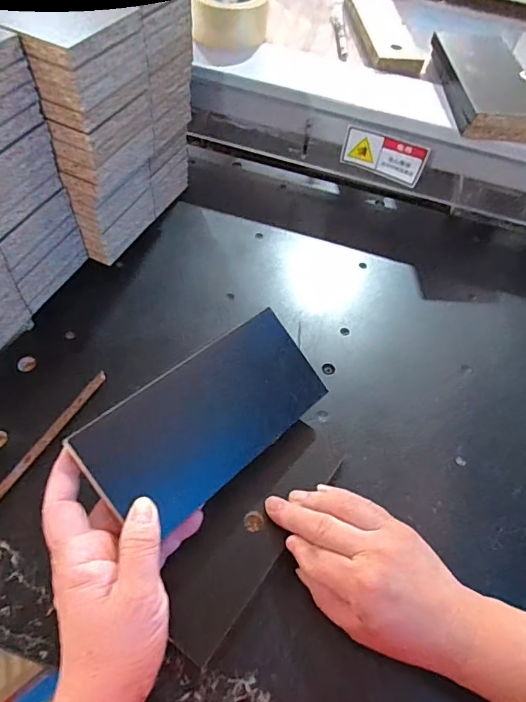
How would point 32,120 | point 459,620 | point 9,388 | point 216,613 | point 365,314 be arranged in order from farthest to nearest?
point 365,314 → point 9,388 → point 32,120 → point 216,613 → point 459,620

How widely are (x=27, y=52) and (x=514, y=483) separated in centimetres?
52.7

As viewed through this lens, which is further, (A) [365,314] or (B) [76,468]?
(A) [365,314]

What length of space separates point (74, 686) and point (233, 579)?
129mm

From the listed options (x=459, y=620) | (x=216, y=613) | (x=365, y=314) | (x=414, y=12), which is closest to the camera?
(x=459, y=620)

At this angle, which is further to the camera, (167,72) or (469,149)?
(469,149)

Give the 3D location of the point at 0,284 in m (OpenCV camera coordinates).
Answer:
(-0.225, -0.057, 0.403)

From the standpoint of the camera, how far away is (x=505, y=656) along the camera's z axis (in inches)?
11.31

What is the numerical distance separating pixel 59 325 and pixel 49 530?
0.813 ft

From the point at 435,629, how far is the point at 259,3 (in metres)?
0.692

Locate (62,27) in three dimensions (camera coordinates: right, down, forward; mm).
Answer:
(-148, -238, 347)

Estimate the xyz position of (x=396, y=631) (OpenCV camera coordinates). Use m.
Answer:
(0.084, 0.177, 0.297)

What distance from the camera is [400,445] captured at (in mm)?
433

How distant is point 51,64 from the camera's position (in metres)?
0.349

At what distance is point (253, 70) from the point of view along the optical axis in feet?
2.000

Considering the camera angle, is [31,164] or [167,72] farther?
[167,72]

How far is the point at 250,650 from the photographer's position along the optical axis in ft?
1.077

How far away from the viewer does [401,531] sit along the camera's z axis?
1.095 ft

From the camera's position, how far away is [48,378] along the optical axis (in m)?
0.444

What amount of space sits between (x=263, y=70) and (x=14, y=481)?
562 millimetres

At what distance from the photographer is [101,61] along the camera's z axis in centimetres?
36.5

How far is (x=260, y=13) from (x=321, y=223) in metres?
0.274

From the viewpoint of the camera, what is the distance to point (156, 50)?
1.400ft
